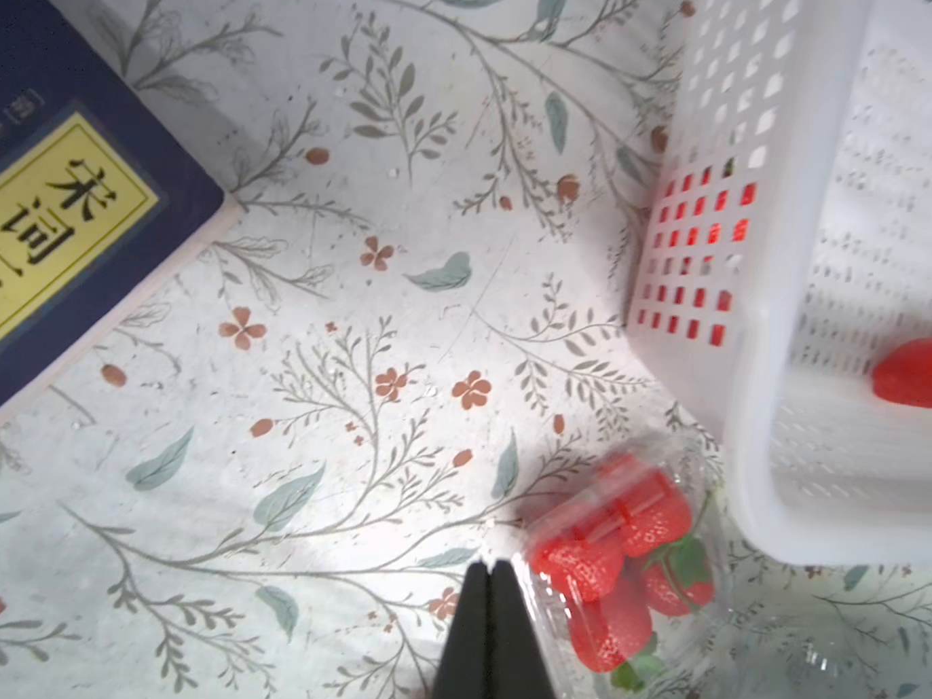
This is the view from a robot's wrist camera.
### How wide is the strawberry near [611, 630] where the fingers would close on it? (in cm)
Somewhere near 3.7 cm.

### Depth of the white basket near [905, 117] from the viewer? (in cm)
Estimated at 26.6 cm.

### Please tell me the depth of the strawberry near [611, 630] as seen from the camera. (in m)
I'd estimate 0.200 m.

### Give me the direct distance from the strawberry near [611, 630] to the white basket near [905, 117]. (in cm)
Somewhere around 31.2 cm.

